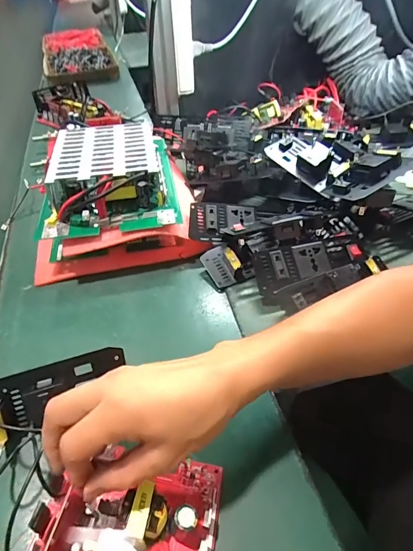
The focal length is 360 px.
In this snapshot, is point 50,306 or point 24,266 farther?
point 24,266

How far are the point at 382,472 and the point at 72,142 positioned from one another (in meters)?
0.570

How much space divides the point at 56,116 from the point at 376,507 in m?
0.909

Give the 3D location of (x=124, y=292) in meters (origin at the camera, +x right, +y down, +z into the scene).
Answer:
(-0.102, 0.021, 0.439)

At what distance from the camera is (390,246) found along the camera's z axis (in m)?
0.487

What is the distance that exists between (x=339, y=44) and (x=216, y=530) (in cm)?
83.4

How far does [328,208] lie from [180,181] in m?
0.220

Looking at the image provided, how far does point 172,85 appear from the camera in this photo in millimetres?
658

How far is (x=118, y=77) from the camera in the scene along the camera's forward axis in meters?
1.081

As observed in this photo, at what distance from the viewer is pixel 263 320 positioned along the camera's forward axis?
0.408 meters

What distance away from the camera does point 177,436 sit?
228 millimetres

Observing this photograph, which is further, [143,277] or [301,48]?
[301,48]

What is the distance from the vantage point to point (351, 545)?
405 millimetres

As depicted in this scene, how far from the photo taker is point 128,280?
45.4 centimetres

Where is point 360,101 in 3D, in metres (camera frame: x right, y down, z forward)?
(0.313, -0.355, 0.743)

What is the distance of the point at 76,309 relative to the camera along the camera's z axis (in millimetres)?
422

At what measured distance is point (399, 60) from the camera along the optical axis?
2.224 feet

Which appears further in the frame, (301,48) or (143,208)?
(301,48)

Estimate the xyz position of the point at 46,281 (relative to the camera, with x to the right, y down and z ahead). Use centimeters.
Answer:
(-20.5, 0.8, 44.8)

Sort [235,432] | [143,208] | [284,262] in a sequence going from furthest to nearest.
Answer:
[143,208] > [284,262] > [235,432]

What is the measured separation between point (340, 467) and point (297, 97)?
2.159 feet

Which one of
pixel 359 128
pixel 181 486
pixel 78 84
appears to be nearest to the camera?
pixel 181 486

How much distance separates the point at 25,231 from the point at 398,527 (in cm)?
60.2
